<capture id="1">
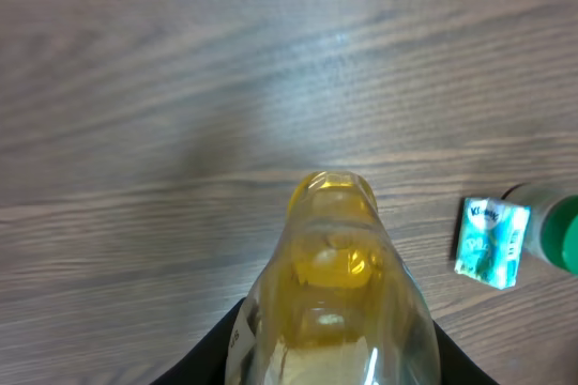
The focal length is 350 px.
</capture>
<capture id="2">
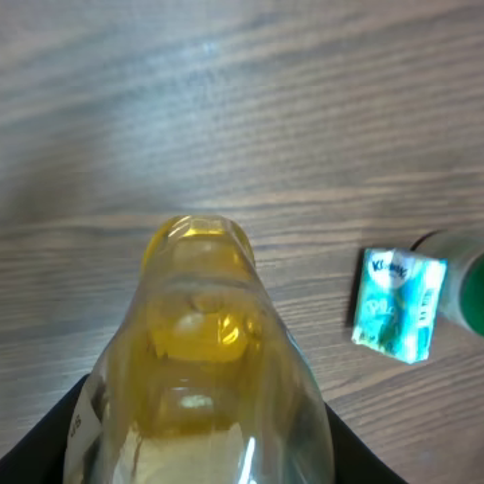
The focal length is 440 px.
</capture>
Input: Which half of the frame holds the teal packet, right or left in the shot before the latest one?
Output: right
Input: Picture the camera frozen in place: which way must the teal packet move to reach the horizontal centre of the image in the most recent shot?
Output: left
